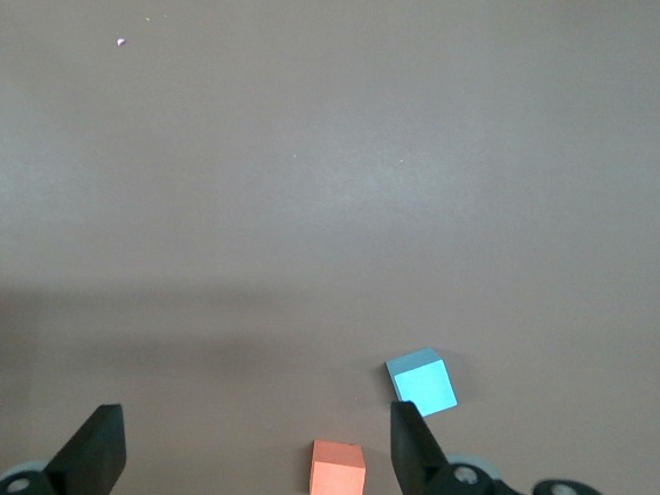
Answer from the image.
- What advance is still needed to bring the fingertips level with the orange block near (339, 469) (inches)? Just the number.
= 14.0
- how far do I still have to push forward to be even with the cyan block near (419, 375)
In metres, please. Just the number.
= 0.356
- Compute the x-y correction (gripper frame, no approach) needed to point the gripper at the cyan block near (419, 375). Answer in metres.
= 0.170 right / 0.139 down
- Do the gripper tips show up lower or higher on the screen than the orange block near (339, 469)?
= higher
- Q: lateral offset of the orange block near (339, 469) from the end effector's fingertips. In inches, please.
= 3.0 right
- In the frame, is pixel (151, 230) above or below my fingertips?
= above
